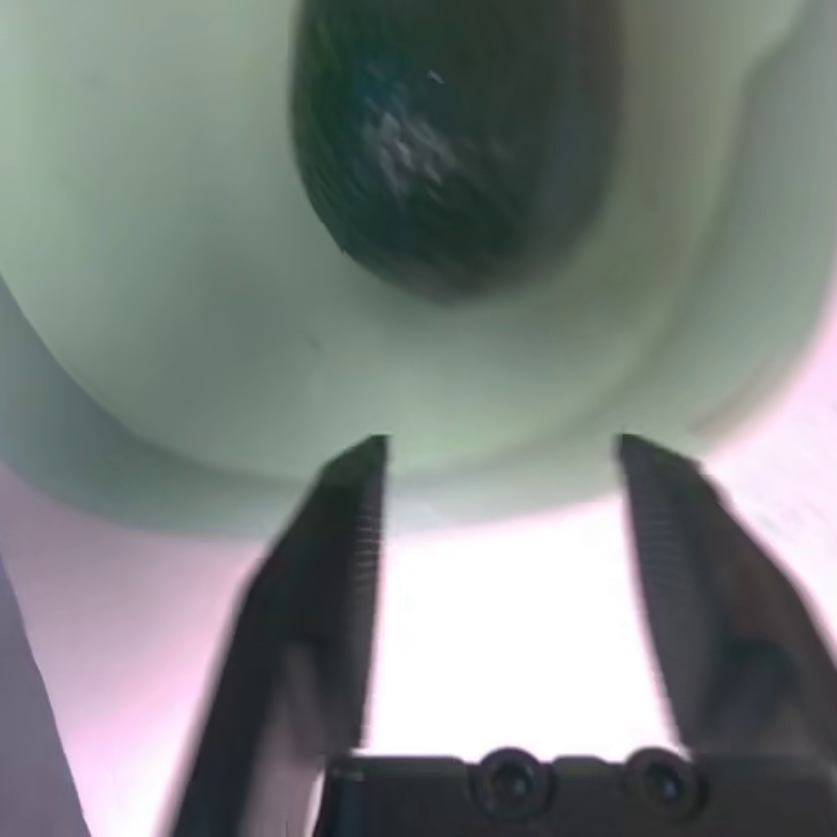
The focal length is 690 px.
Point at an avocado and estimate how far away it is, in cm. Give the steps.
Position in the image: (452, 149)
Endpoints: (295, 150), (609, 150)
Span in the image = 609 - 295 = 314 px
Actual span ≈ 6.4 cm
Distance from the camera = focal length · actual span / span in the image = 690 · 6.4 / 314 = 14.1 cm
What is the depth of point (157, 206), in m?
0.143
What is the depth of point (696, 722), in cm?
8.5
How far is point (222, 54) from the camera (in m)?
0.136
